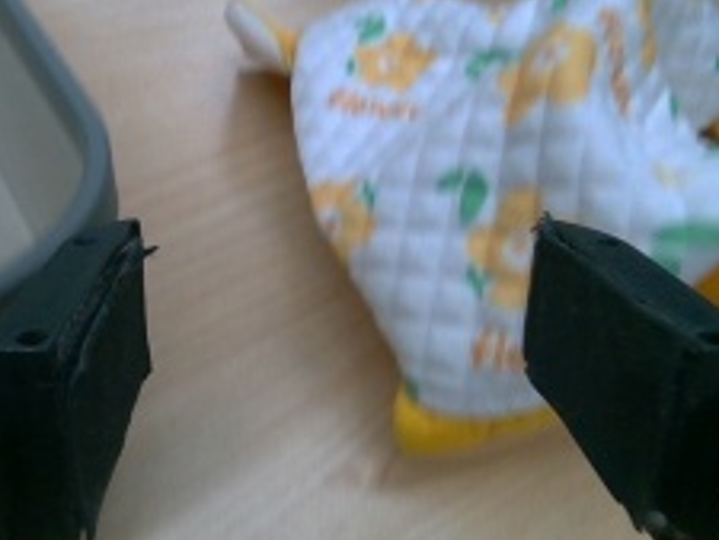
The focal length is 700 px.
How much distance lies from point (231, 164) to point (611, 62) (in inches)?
5.28

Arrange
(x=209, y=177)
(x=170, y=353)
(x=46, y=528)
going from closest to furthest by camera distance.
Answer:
(x=46, y=528) → (x=170, y=353) → (x=209, y=177)

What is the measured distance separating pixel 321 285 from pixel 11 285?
13.9cm

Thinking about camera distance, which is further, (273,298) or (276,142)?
(276,142)

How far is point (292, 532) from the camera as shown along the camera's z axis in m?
0.179

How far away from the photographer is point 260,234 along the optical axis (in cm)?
23.8

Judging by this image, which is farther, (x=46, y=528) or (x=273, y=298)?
(x=273, y=298)

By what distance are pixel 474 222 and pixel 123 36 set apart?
0.199 m

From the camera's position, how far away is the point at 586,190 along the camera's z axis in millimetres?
173

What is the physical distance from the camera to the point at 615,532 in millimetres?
196

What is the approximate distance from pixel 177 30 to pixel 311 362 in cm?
18.2

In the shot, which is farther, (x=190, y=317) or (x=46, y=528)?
(x=190, y=317)

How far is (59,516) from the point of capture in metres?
0.070

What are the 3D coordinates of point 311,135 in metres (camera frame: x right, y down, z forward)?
(-0.016, -0.043, 0.219)

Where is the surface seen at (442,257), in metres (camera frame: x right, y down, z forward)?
(0.021, -0.004, 0.184)

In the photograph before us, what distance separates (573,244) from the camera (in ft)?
0.321

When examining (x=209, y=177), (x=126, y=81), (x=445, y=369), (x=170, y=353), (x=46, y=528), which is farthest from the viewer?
(x=126, y=81)

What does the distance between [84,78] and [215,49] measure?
6.0 centimetres

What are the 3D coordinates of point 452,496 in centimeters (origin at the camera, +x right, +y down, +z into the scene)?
(2.4, 6.0, 19.3)

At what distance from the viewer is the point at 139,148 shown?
254 mm

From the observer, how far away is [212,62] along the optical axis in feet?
0.970

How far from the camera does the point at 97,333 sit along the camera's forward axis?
2.97 inches

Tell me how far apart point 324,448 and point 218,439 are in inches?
1.15
